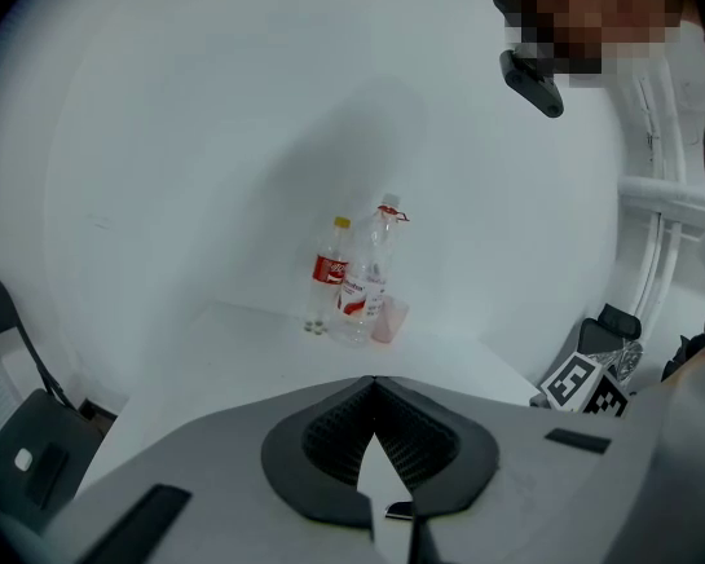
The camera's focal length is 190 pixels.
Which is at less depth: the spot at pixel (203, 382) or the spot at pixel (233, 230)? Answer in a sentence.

Pretty sure it's the spot at pixel (203, 382).

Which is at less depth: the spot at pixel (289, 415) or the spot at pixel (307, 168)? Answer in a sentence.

Pretty sure it's the spot at pixel (289, 415).

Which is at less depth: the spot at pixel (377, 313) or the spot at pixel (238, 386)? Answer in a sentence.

Pretty sure it's the spot at pixel (238, 386).

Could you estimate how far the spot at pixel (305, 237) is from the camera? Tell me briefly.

Looks like 38.3 cm.

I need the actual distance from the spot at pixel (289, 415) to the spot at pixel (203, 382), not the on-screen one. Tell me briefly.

roughly 24.6 cm

